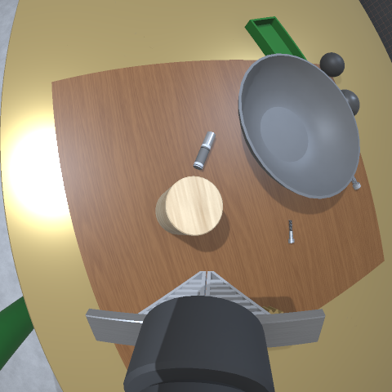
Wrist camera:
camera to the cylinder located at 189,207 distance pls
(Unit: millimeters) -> Roughly 208 mm from the viewpoint.
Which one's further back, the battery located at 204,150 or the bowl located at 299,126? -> Looks like the bowl.
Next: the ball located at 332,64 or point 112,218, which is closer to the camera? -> Looks like point 112,218.
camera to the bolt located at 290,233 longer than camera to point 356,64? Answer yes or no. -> No.
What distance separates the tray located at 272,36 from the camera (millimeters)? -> Close to 342 mm.
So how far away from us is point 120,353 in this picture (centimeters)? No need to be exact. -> It's 23 cm away.
